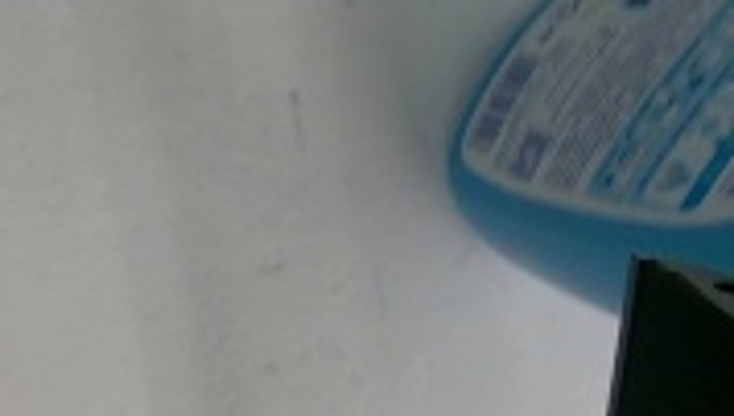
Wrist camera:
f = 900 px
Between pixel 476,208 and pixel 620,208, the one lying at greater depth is pixel 476,208.
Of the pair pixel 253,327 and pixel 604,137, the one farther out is pixel 253,327.
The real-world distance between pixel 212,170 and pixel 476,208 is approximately 0.065 m.
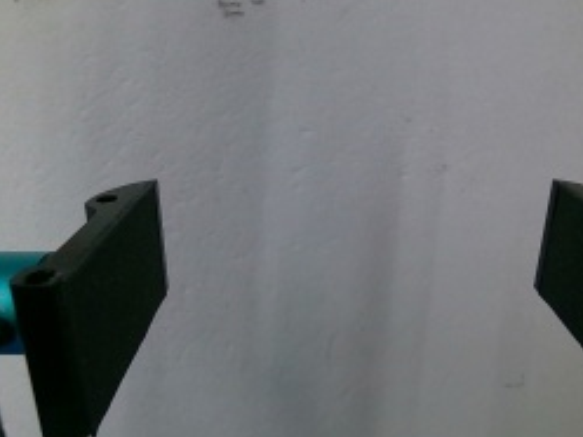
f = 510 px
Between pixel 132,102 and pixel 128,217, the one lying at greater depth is pixel 132,102.
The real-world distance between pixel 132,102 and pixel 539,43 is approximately 0.141 m.
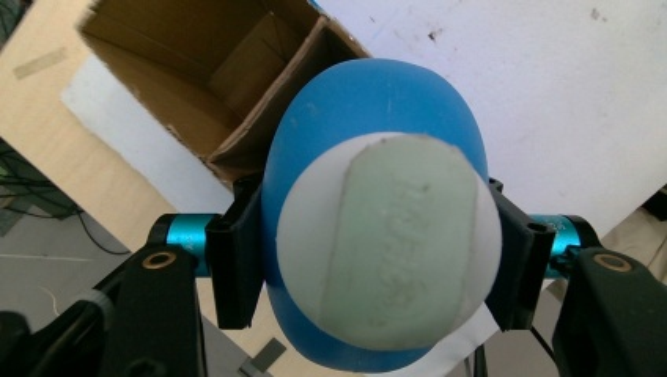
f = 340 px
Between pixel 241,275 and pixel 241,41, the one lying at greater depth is pixel 241,41.
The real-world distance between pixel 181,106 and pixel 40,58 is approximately 0.280 m.
